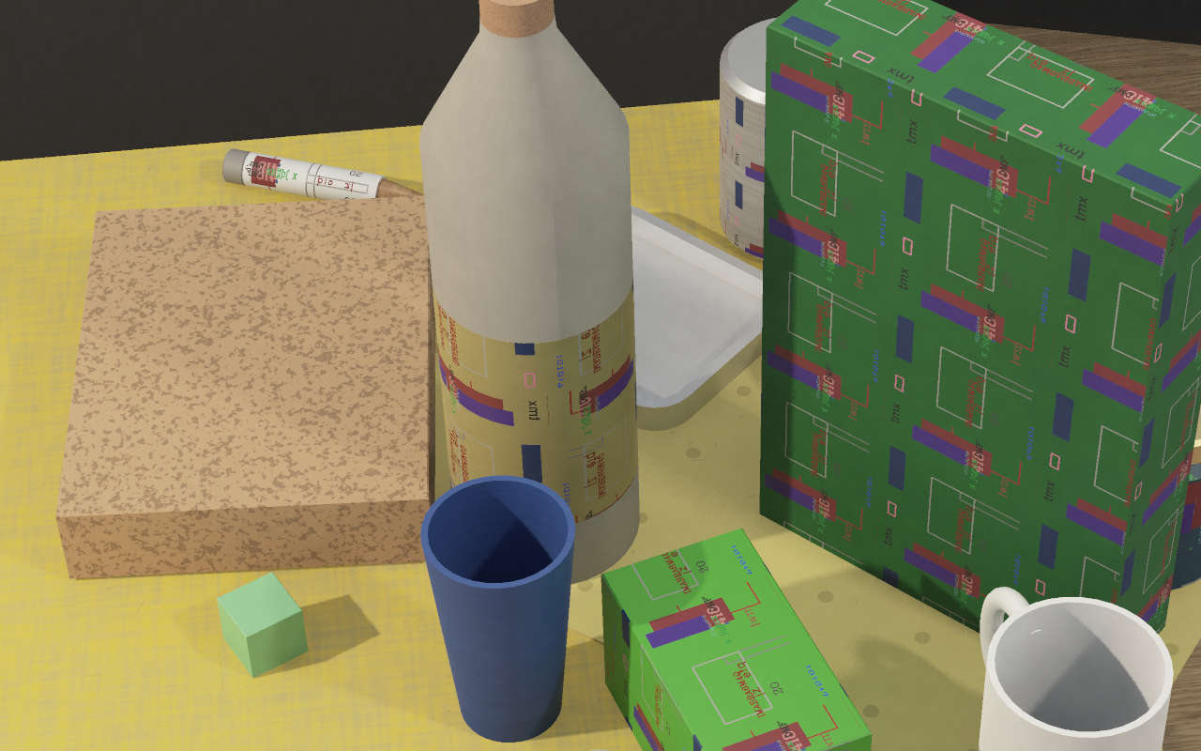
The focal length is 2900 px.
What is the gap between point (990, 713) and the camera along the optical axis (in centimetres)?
118.2

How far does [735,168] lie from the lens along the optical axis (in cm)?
147.2

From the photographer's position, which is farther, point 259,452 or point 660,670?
point 259,452

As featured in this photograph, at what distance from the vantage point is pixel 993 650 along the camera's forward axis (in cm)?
118.3

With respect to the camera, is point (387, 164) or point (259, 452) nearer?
point (259, 452)

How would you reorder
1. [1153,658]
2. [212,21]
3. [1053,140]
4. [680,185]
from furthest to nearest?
[212,21], [680,185], [1153,658], [1053,140]

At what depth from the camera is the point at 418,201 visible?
1.478 metres

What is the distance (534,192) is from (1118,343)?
0.242 meters

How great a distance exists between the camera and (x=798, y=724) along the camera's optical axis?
1.185m

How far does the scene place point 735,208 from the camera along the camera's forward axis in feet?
4.889

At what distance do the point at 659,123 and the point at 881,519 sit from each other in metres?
0.356

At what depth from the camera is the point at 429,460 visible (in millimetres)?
1347

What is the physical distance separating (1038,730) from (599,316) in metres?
0.256

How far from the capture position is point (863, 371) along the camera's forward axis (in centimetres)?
126.0

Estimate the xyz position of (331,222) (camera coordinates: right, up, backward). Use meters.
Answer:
(-0.136, 0.077, -1.467)

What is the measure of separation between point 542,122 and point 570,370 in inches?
4.99

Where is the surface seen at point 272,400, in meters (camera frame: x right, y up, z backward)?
(-0.156, -0.012, -1.375)
